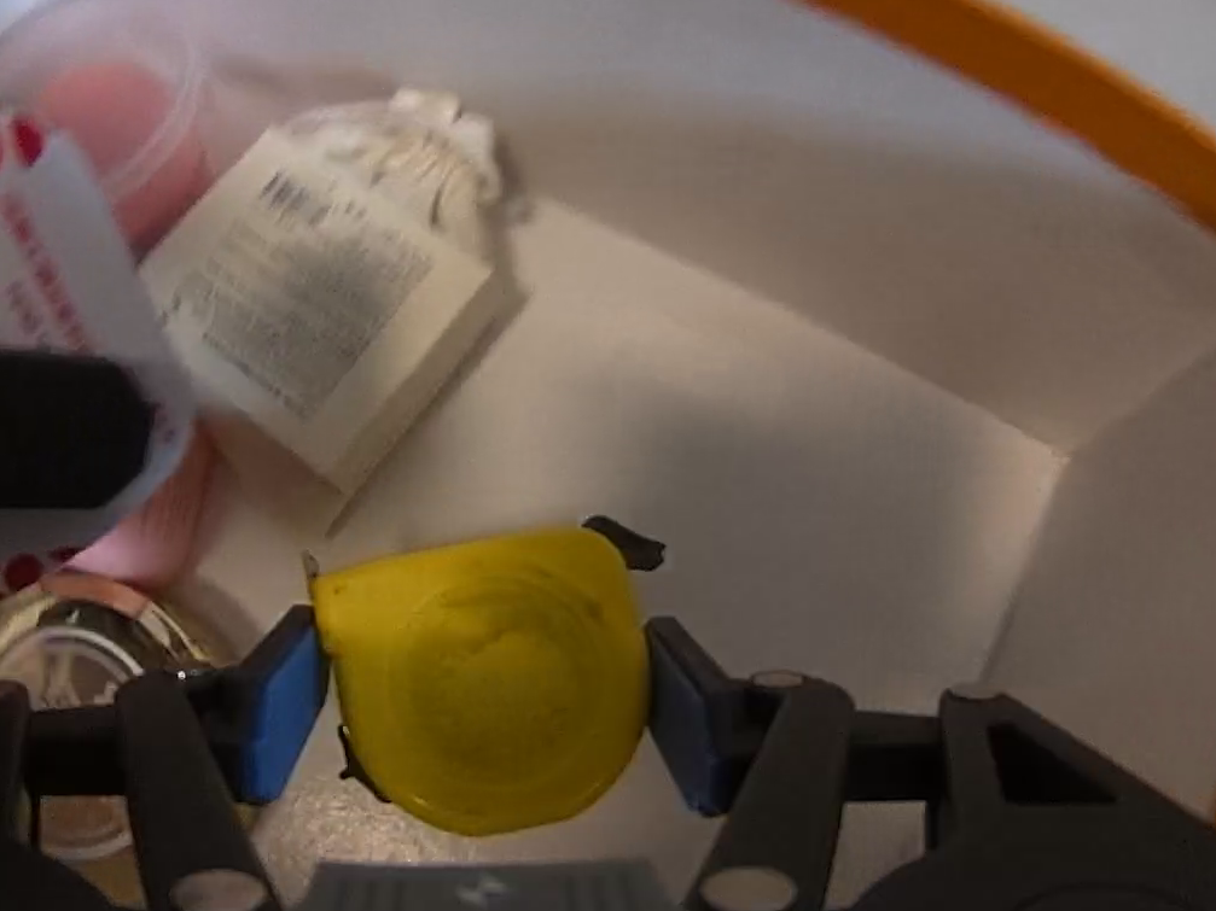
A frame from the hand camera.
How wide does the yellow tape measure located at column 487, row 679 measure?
Somewhere near 4.3cm.
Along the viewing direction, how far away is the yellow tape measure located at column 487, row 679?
I'd say 11.7cm.
